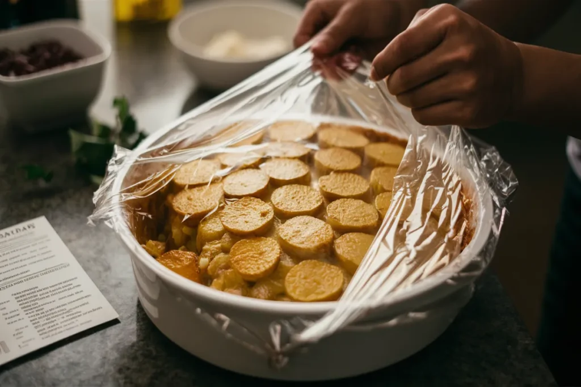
Prompt: Does the white bowl at x=258, y=315 have a width larger than 600 millimetres? Write 1 for yes and 0 for no.
Response: 0

Prompt: Whats the length of the golden potato slice at x=314, y=282
A rough figure will do.
Response: 42 millimetres.

Prompt: Depth reading at the white bowl at x=258, y=315? A rough figure will do.
Response: 560 millimetres.

Prompt: I'd like the distance from the camera to the golden potato slice at x=314, y=282. A rough figure will do.
Response: 606 millimetres.

Prompt: How distant is the golden potato slice at x=314, y=282 from the white bowl at x=258, y=315? A rough figure will do.
Response: 62 millimetres.

